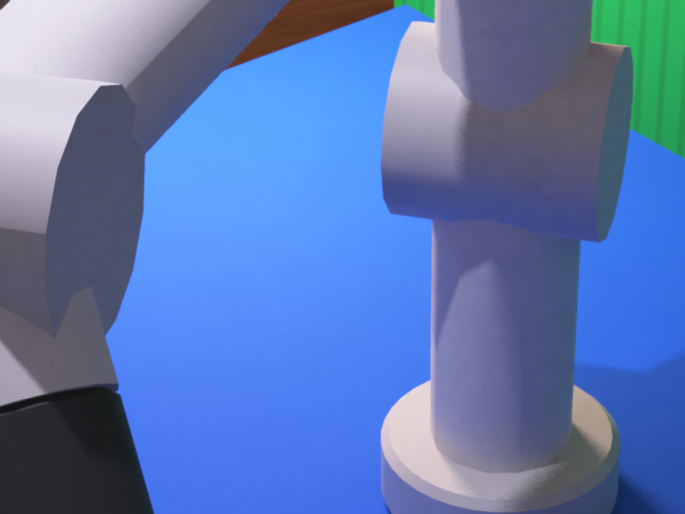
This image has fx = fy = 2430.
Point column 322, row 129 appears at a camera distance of 146.4 centimeters.
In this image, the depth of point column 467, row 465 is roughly 112.4 centimeters.
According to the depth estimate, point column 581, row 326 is 128.3 centimeters from the camera.
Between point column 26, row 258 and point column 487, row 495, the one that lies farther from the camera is point column 487, row 495.
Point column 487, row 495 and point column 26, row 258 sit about 44.0 centimeters from each other.
